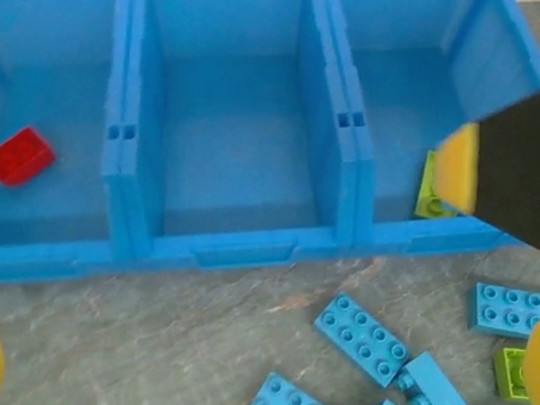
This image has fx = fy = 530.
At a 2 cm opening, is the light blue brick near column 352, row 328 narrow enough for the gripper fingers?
No
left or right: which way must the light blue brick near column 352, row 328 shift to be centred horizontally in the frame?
left
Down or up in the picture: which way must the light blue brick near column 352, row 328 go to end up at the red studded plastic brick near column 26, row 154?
up
